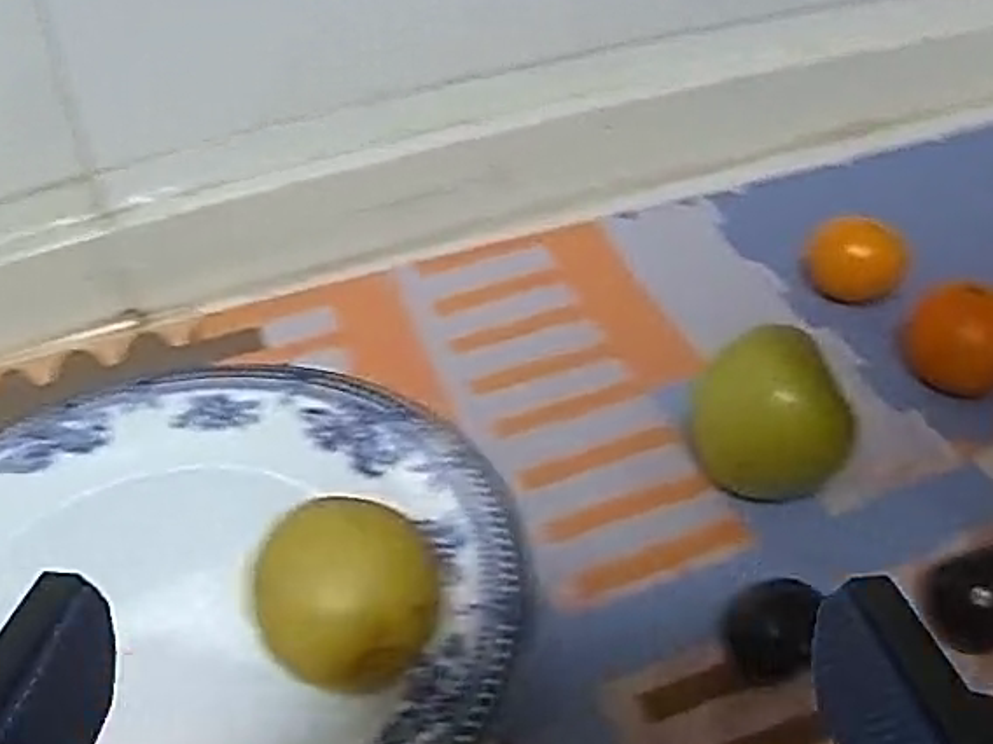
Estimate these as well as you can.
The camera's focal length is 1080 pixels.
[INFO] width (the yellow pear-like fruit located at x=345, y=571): 1.8 in
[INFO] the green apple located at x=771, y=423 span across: 1.8 in
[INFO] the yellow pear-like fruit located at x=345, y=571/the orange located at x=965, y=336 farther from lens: the orange
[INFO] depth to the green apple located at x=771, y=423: 11.1 in
